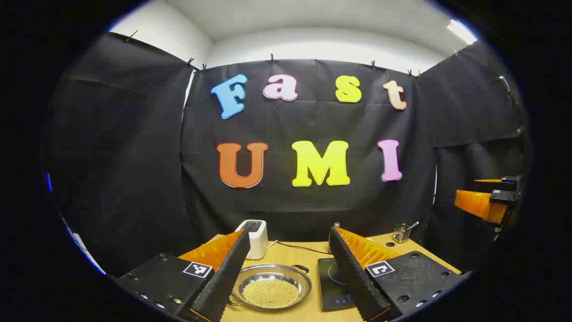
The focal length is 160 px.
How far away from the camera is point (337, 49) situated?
0.977m

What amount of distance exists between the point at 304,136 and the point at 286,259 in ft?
2.406

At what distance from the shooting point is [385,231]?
2.586ft

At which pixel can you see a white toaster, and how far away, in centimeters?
(253, 237), 56.9 centimeters

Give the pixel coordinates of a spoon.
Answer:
(412,226)

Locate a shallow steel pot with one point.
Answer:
(270,285)

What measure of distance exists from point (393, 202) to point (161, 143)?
4.846ft

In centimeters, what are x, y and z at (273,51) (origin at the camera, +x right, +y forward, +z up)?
(-10.6, 98.8, 97.1)

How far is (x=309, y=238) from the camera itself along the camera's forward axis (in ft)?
2.669

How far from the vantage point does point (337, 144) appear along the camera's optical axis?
2.953 feet

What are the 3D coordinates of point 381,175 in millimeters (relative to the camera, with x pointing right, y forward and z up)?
(576, 852, -101)

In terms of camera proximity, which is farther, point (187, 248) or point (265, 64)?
point (265, 64)

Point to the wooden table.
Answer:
(300, 320)

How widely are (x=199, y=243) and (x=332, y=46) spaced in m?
1.993

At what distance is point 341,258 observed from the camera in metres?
0.094

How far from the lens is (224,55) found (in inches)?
39.64

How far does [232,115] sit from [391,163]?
3.463 feet

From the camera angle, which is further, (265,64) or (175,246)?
(265,64)

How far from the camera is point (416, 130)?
818 mm

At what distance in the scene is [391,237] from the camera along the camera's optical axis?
62.1 centimetres

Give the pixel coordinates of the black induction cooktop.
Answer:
(332, 284)
